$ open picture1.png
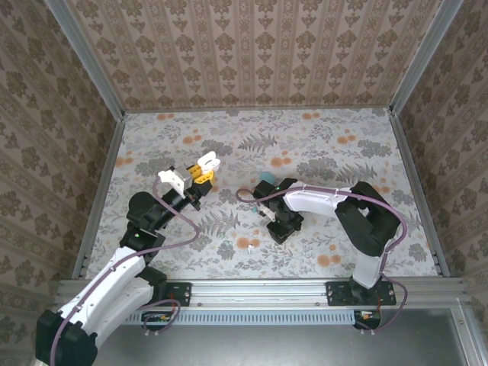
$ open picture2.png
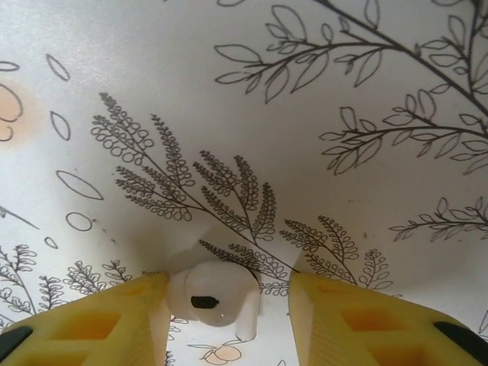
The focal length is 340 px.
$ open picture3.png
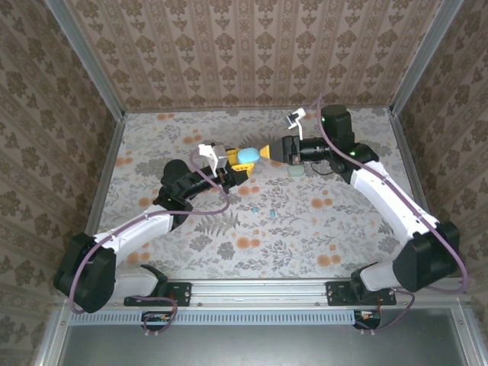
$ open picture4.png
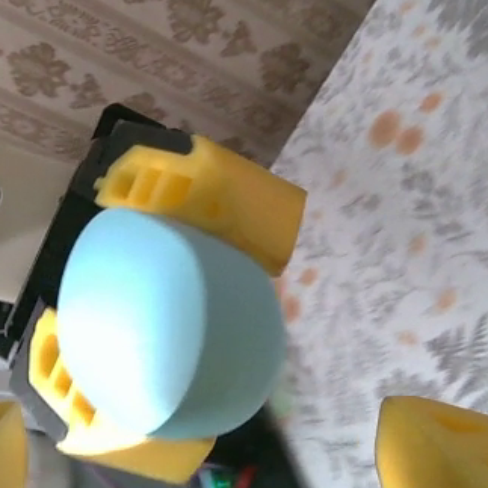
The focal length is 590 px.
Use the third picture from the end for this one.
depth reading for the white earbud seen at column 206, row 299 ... 8 cm.
